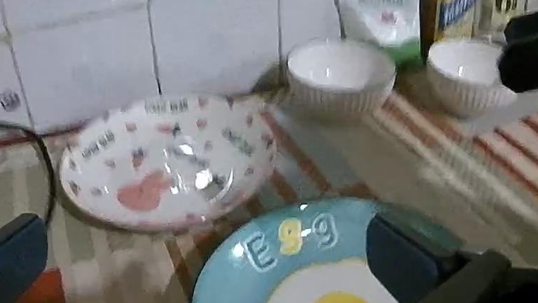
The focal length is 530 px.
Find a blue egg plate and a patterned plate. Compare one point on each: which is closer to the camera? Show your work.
Blue egg plate: pixel (266, 289), depth: about 35.2 cm
Patterned plate: pixel (167, 172), depth: about 49.2 cm
Comparison: 35.2 < 49.2
Answer: blue egg plate
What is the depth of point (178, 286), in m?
0.38
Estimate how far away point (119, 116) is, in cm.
54.5
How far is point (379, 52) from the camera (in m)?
0.56
